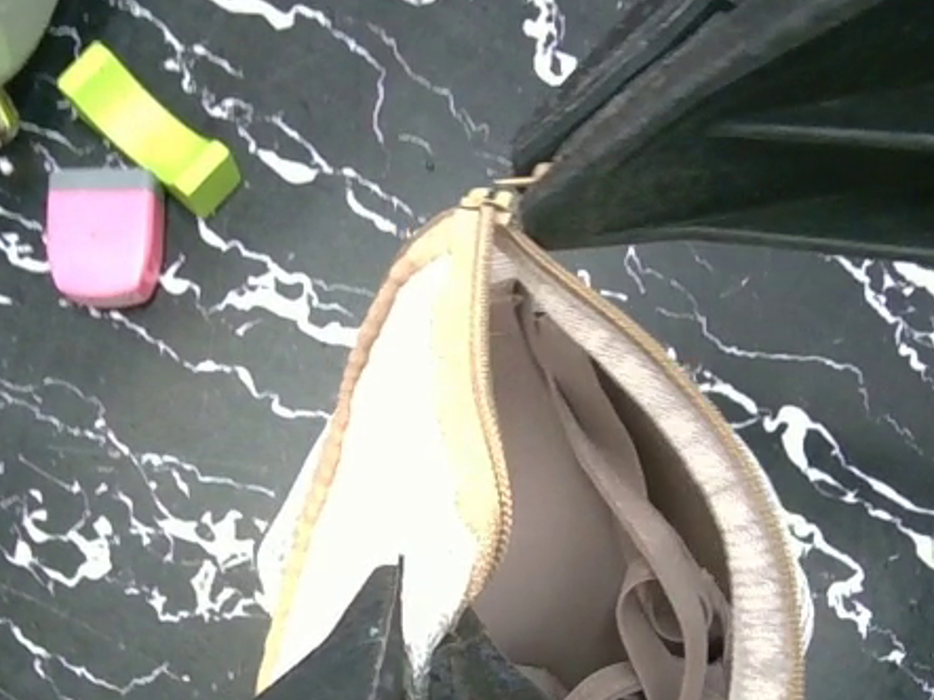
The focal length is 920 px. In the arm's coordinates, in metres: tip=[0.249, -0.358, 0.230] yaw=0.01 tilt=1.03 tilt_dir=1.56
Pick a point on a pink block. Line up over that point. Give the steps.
Pink block: at (102, 222)
Spot straight below the gripper: (414, 614)
Offset right in the image ≈ -0.125 m
Offset up in the image ≈ 0.153 m
Image right, in the arm's axes = (cos(yaw), sin(yaw)) = (cos(0.01), sin(0.01)) = (1.000, 0.010)
Image up, in the arm's axes = (-sin(yaw), cos(yaw)) = (-0.010, 1.000)
Move = offset right * image right + offset up * image up = -0.125 * (1.000, 0.010) + 0.153 * (-0.010, 1.000) = (-0.127, 0.152) m
Goal = tip + move = (0.249, -0.358) + (-0.127, 0.152) = (0.122, -0.206) m
Length of the move = sqrt((-0.127)^2 + 0.152^2) = 0.198 m
Lined up already (within 0.02 m)? 0.198 >= 0.02, so no
